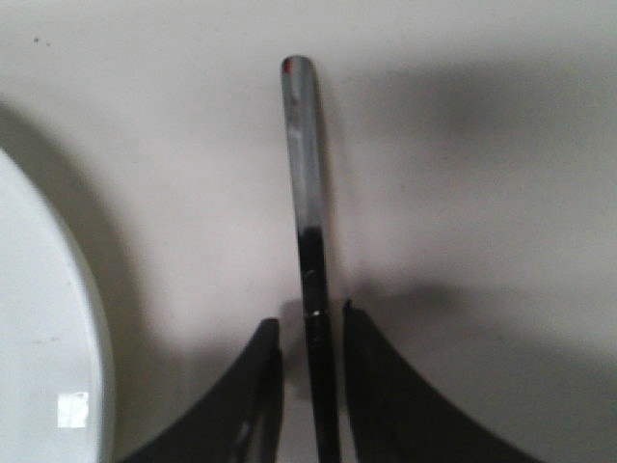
Q: in the gripper's own frame, how should the end effector translate to align with the plate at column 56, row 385?
Answer:
left by 7.1 centimetres; down by 1.8 centimetres
What's the forward offset of the plate from the fingertips along the tool axis?
Answer:
0.9 centimetres
